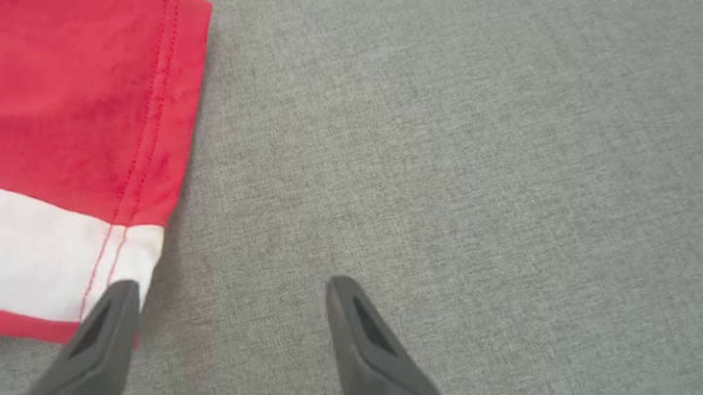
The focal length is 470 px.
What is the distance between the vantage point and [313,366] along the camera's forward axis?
14.7 centimetres

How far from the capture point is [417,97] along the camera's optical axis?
0.198 meters

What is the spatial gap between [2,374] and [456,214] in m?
0.167

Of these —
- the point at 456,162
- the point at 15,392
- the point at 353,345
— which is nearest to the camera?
the point at 353,345

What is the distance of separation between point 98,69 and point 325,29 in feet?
0.310

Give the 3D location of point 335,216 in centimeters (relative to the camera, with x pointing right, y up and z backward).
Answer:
(-0.6, -0.7, -17.1)

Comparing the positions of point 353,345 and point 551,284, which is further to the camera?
point 551,284

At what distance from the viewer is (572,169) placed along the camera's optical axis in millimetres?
186

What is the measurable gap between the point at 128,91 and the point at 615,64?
0.186m

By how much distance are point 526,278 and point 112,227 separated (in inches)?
5.43

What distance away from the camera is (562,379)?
6.02 inches

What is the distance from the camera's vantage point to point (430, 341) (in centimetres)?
15.4

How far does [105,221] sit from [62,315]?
35 mm

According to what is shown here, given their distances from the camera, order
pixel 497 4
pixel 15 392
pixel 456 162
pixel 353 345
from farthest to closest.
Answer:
pixel 497 4, pixel 456 162, pixel 15 392, pixel 353 345

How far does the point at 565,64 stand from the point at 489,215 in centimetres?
7.4

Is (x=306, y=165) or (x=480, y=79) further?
(x=480, y=79)

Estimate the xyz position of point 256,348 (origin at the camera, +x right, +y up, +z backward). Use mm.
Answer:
(-30, -49, -148)

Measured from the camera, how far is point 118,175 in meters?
0.161

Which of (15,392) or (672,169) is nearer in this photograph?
(15,392)

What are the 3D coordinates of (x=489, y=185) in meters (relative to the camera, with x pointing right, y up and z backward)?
(0.047, 0.003, -0.181)

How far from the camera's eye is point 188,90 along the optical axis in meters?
0.185

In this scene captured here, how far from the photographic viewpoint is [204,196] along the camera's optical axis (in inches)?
6.76

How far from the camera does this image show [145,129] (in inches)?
6.79
